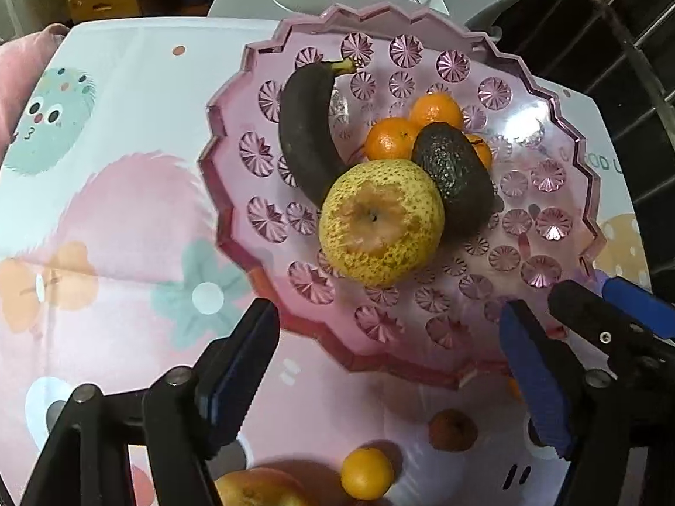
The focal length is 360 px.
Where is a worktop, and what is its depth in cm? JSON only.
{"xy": [112, 190], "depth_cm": 20.5}
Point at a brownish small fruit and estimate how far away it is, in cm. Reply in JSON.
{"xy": [451, 430], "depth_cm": 19.0}
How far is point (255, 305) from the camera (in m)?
0.104
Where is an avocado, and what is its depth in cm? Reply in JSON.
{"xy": [454, 178], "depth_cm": 21.7}
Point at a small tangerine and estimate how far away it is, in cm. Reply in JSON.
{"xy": [368, 474], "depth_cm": 16.4}
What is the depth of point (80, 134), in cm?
20.8
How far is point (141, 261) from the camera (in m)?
0.196
